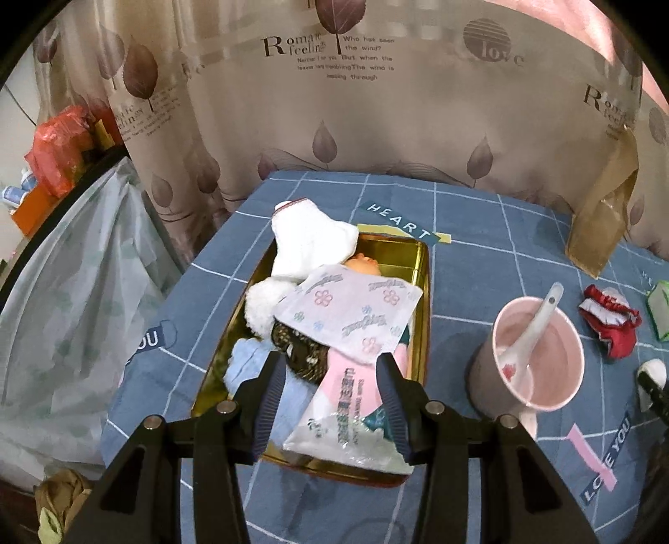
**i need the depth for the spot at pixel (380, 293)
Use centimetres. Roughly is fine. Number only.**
20

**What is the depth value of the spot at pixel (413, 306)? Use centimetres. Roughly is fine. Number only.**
20

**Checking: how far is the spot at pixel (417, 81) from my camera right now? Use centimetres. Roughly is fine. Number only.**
28

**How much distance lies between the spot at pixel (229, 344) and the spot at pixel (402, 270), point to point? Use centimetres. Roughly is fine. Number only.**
21

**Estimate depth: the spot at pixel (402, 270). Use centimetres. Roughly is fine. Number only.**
29

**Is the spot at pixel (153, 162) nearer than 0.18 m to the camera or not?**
nope

